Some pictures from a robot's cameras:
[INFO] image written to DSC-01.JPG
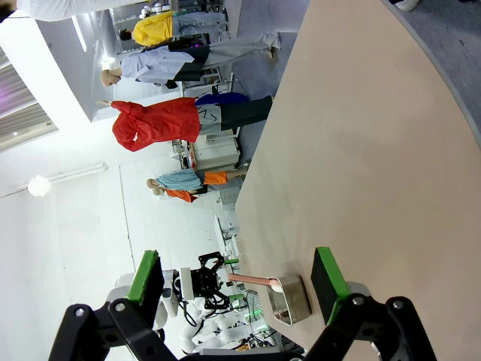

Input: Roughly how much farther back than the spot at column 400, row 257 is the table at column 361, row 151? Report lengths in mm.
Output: Approx. 45 millimeters
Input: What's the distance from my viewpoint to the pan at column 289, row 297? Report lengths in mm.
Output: Approx. 576 millimeters
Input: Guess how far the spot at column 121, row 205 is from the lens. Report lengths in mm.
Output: Approx. 4640 millimeters
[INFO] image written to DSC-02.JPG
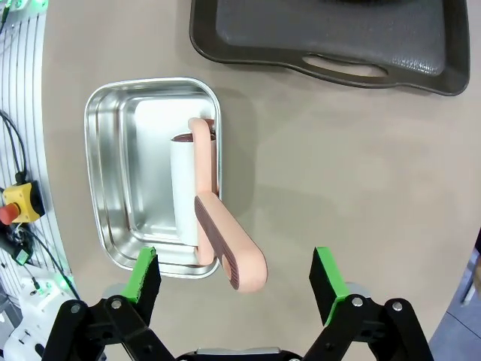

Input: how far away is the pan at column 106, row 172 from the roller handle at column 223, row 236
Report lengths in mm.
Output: Approx. 169 millimeters
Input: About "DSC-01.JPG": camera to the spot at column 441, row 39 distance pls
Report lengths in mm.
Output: Approx. 817 millimeters
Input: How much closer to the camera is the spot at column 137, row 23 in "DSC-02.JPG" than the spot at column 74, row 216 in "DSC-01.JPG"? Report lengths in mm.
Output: 4078 millimeters
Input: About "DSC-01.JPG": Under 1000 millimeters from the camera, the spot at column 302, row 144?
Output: Yes
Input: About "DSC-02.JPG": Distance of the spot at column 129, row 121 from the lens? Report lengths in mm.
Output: Approx. 268 millimeters
